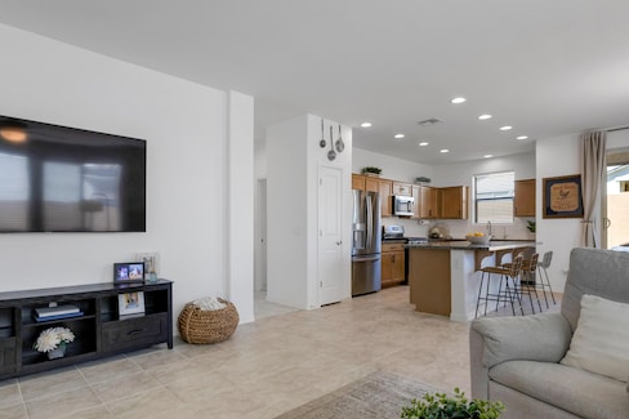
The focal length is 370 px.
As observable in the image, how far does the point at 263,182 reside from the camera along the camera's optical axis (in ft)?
22.9

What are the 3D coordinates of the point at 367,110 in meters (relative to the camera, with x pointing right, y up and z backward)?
(0.71, 1.32, -5.09)

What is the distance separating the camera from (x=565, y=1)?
2762mm

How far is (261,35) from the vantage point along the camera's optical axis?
3161 millimetres

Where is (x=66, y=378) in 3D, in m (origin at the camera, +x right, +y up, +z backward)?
(-1.90, -1.29, -2.65)

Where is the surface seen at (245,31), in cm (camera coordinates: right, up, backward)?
(-57, 145, -310)

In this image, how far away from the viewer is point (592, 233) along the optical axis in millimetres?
6011

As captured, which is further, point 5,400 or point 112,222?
point 112,222

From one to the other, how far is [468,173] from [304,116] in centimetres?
507

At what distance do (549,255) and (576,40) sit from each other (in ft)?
9.96

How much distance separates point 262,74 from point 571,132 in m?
5.34

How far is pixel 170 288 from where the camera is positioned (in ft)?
11.0

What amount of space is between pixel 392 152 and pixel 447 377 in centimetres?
572

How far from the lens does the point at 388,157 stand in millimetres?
8121

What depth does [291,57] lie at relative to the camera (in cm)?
356

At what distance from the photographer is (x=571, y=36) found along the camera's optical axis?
325cm

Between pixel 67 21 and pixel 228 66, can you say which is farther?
pixel 228 66

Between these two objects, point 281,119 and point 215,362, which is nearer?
point 215,362

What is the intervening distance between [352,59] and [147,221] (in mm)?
2559

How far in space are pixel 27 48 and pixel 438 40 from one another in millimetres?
3429

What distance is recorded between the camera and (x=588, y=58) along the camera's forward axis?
3.65m

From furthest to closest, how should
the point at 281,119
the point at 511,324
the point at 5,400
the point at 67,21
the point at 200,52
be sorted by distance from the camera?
the point at 281,119 → the point at 200,52 → the point at 67,21 → the point at 5,400 → the point at 511,324

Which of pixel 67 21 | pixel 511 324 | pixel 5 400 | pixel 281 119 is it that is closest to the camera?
pixel 511 324
